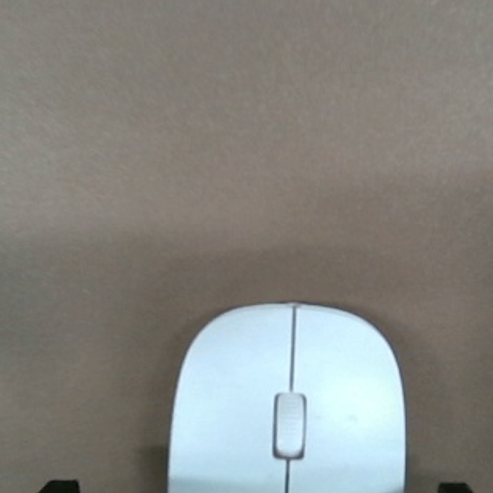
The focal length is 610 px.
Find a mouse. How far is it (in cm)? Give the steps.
Position in the image: (287, 454)
Edges: (168, 482), (403, 482)
Size in the image = 403 - 168 = 235 px
Physical size ≈ 5.6 cm
Distance from the camera = focal length · physical size / size in the image = 610 · 5.6 / 235 = 14.5 cm
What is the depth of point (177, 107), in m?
0.150
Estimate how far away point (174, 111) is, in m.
0.150
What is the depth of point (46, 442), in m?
0.164
